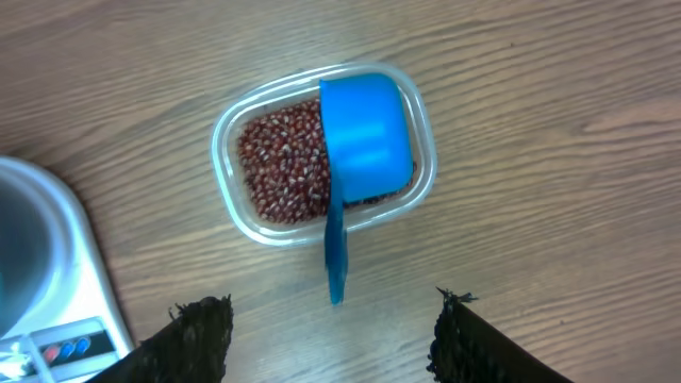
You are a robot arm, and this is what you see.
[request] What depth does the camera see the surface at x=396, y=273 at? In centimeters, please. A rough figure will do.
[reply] 34 centimeters from the camera.
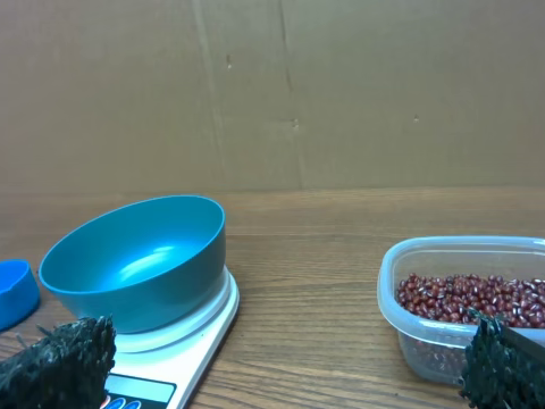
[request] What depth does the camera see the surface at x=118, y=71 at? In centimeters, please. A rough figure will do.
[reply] 66 centimeters from the camera.
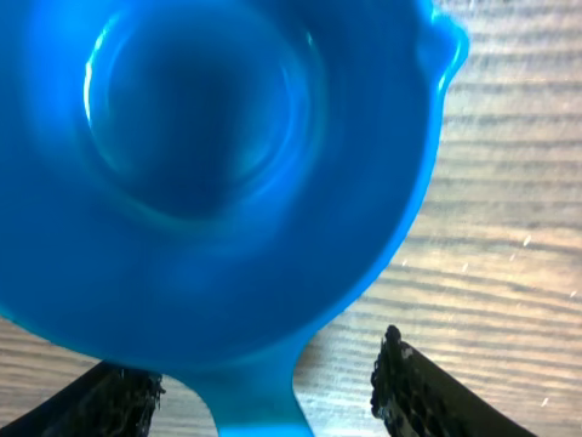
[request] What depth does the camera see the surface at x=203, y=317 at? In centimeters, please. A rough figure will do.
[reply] 8 centimeters from the camera.
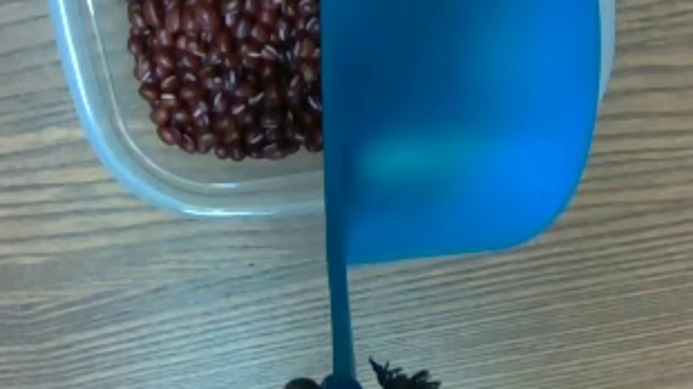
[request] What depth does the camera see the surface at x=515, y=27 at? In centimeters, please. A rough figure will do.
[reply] 17 centimeters from the camera.
